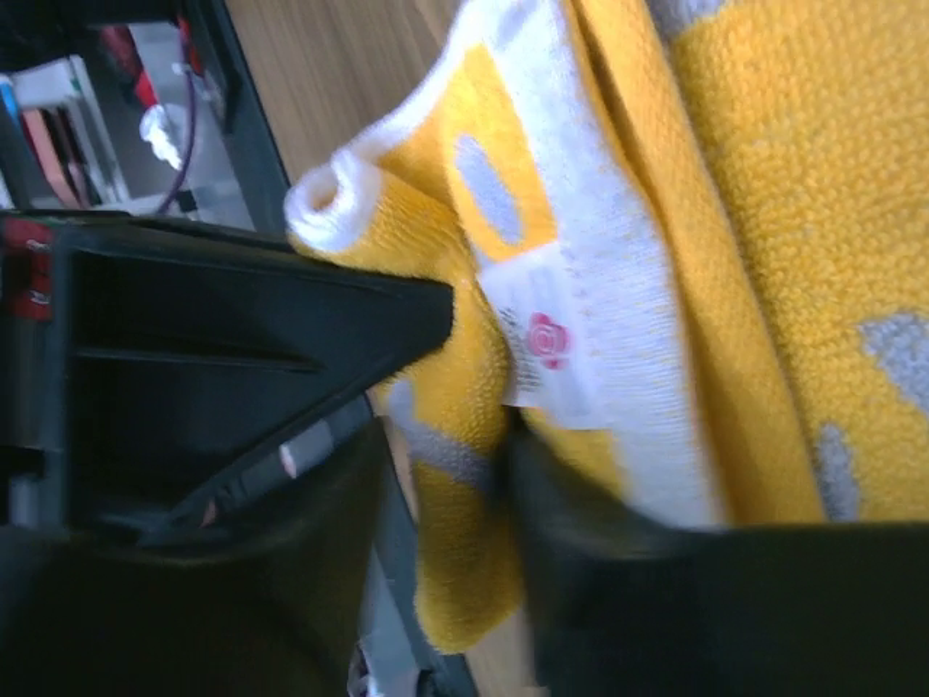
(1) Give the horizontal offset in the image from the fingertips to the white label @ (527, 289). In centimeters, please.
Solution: 1.6 cm right.
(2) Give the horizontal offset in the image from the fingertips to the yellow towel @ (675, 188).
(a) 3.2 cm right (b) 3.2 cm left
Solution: (a)
